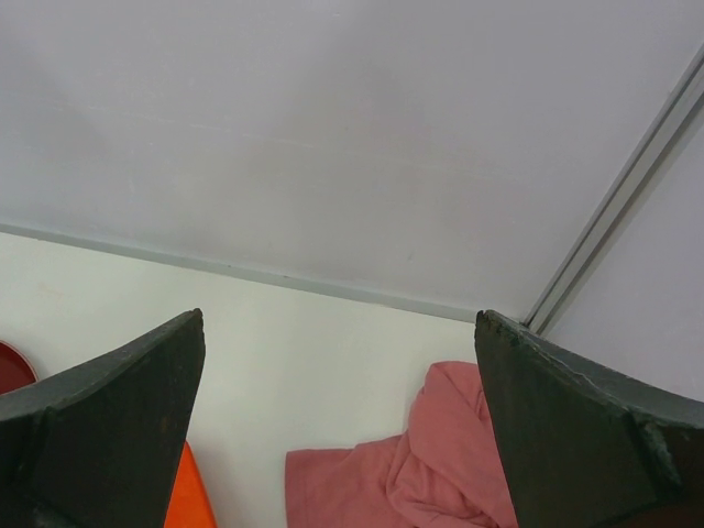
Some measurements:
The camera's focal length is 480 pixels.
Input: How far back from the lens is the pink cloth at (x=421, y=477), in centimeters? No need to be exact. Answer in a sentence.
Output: From the lens, the pink cloth at (x=421, y=477) is about 52 centimetres away.
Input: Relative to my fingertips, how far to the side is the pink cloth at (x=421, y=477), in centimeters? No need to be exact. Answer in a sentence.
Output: I need to move sideways to line up with the pink cloth at (x=421, y=477), and the move is 9 centimetres to the right.
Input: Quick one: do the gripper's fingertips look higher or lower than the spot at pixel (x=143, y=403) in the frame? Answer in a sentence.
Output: The gripper's fingertips are higher in the frame.
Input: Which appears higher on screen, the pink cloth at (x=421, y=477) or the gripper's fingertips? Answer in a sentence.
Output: In the photo, the gripper's fingertips appear higher than the pink cloth at (x=421, y=477).
